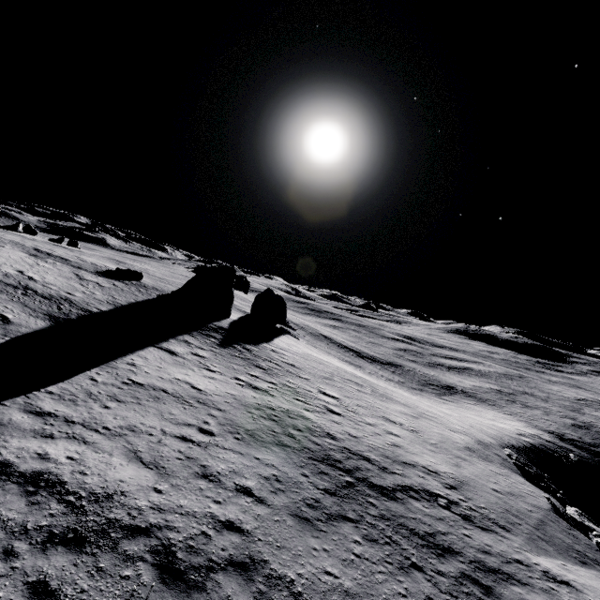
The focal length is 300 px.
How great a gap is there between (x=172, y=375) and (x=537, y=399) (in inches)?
3677

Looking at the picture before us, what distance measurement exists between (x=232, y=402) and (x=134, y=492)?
721cm

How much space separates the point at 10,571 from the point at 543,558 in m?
16.4

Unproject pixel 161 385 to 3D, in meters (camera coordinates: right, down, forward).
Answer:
(-6.98, 4.33, 15.15)

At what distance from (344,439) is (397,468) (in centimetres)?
278

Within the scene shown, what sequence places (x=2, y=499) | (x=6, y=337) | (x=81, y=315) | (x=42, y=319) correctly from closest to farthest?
(x=2, y=499)
(x=6, y=337)
(x=42, y=319)
(x=81, y=315)

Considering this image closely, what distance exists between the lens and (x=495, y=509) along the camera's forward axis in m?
13.6

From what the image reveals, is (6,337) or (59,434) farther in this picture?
(6,337)

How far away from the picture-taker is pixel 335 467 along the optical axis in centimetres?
1280

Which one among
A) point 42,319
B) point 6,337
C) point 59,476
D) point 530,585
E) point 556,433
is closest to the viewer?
point 59,476

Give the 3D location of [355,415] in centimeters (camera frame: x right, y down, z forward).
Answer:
(359, 746, 1933)

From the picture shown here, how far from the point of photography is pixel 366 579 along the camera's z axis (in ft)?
26.6

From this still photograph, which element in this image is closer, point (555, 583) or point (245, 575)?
point (245, 575)

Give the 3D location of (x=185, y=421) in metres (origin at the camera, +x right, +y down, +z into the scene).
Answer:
(-4.86, 5.14, 12.70)

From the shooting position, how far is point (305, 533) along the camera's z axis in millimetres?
8930

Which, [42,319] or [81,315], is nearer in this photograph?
[42,319]

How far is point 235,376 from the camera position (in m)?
19.5

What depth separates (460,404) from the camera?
58812mm

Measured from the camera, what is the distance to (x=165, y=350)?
20.3 meters

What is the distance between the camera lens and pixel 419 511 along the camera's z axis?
1166 cm

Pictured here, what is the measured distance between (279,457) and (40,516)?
751 centimetres

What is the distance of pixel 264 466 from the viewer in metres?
11.4

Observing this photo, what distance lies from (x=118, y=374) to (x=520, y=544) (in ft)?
61.8
